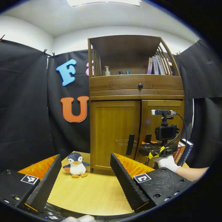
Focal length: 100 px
How far away from the viewer does the plush penguin at (76, 165) sit in cm?
=> Around 51.3 centimeters
what depth is the wooden shoe cabinet at (136, 92) at
I need it in cm.
=> Around 48.0 centimeters
Is the surface at (32, 108) at a shallower depth than the surface at (52, 128)? Return a boolean.
=> True
Has the surface at (46, 143) got more than 150 centimeters of space between it and the camera? Return a boolean.
=> False
Report the point-to-point distance between the plush penguin at (76, 165) and the wooden shoe cabinet at (136, 92). I need it in cm.
=> Around 60.2 centimeters
What's the distance to the surface at (123, 72) from the camera position in cm?
=> Around 81.3 centimeters
From the camera, how far is the surface at (38, 62) in cm?
=> Around 73.1 centimeters
Say how far the surface at (87, 171) is from the surface at (24, 88). I need it in cm.
=> Around 95.8 centimeters
